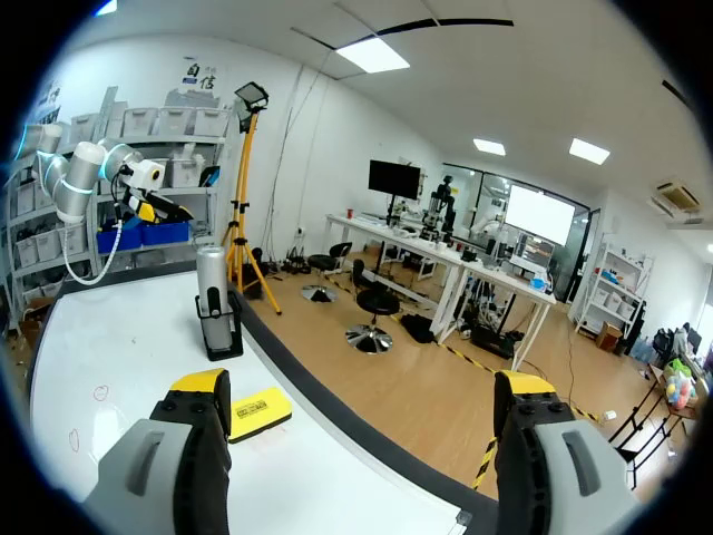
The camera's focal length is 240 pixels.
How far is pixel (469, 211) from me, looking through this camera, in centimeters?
524
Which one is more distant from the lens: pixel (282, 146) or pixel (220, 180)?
pixel (282, 146)
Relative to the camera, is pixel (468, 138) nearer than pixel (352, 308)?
No
